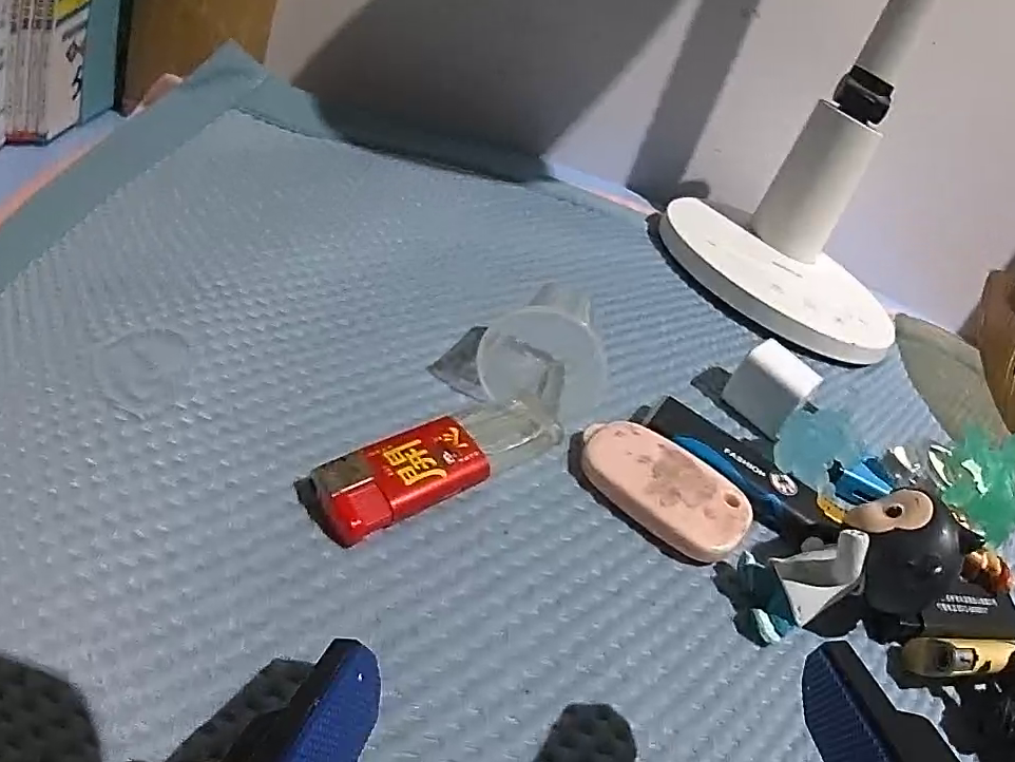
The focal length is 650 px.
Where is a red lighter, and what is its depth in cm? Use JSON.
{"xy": [402, 479], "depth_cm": 15.6}
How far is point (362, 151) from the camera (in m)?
0.29
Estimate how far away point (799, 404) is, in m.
0.23
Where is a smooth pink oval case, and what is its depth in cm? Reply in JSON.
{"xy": [665, 490], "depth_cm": 18.7}
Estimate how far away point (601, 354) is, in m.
0.24
